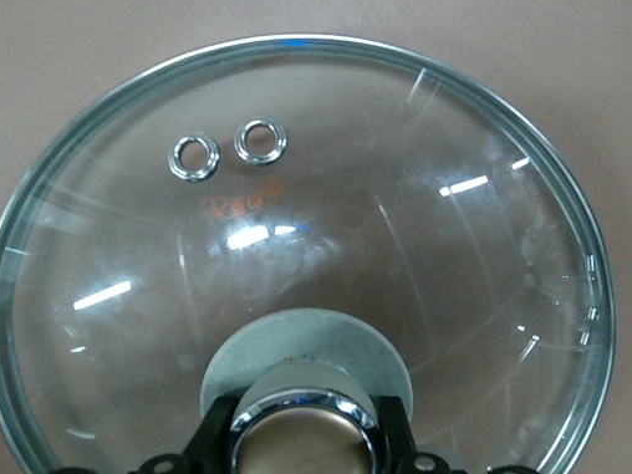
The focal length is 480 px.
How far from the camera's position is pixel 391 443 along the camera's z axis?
12.7 centimetres

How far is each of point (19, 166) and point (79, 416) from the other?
107 mm

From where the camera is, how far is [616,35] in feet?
0.552

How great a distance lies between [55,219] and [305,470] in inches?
5.35

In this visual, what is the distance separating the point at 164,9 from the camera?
17.0cm

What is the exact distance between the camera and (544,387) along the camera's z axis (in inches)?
8.09

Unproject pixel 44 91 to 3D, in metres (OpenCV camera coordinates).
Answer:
(-0.099, -0.053, 0.179)

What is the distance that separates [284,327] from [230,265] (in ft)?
0.151

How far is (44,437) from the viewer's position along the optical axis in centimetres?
20.5

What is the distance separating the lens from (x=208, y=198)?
0.629ft

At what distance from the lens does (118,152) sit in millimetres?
187

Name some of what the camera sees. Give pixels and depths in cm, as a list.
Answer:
- lid (309, 209): 19.3 cm

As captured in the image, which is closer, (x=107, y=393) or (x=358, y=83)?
(x=358, y=83)

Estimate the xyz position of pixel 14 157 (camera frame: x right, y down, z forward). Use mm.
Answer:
(-113, -30, 185)

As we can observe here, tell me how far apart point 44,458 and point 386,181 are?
0.586 feet

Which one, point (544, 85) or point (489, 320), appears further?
point (489, 320)

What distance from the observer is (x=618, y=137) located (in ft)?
0.584
